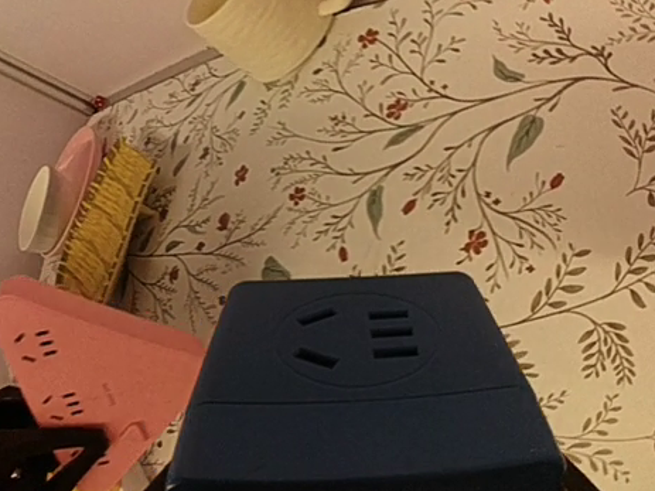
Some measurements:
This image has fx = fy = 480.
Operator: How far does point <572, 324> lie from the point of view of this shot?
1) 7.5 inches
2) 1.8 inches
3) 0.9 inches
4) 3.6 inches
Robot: 1
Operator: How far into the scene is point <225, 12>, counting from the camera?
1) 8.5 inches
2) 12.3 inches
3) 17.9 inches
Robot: 2
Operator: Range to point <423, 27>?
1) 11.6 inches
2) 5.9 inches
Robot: 1
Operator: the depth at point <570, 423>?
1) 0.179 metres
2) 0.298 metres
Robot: 1
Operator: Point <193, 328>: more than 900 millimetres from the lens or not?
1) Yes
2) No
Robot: 2
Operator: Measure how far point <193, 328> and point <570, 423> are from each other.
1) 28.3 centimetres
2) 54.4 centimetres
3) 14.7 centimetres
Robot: 1
